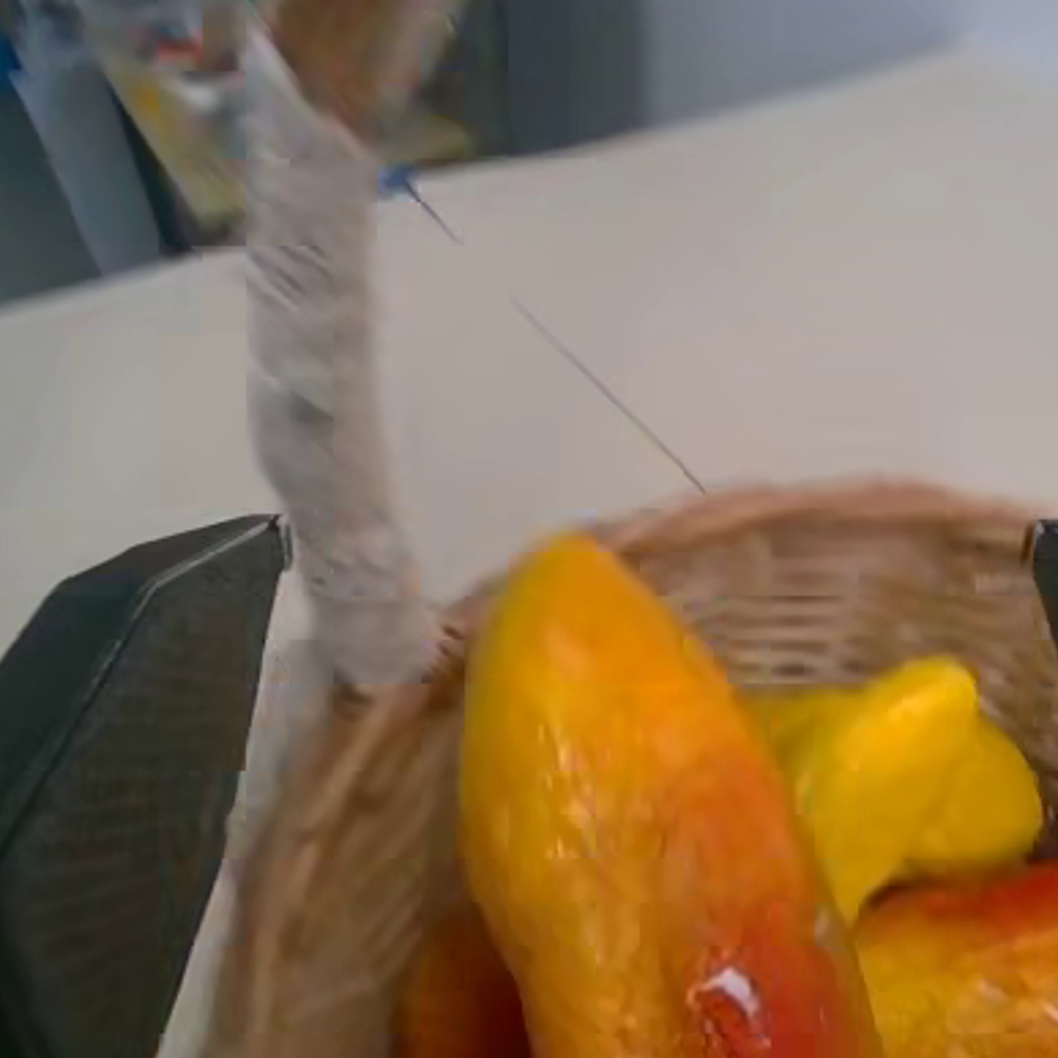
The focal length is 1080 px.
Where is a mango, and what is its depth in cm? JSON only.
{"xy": [638, 862], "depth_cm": 14.1}
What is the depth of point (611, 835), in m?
0.142
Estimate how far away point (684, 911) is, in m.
0.139
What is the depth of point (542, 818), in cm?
14.3
